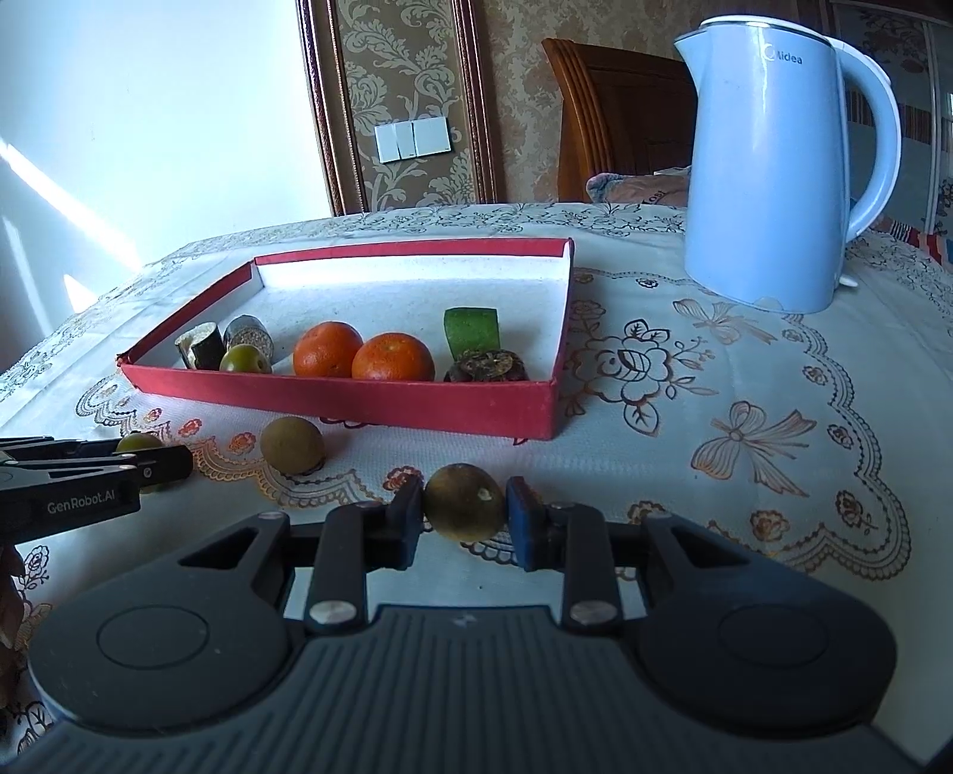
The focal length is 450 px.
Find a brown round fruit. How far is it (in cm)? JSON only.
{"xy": [465, 502], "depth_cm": 13.1}
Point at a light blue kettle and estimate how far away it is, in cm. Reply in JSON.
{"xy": [775, 161], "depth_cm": 23.6}
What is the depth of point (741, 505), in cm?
15.2
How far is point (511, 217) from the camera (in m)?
0.538
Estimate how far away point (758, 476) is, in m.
0.161
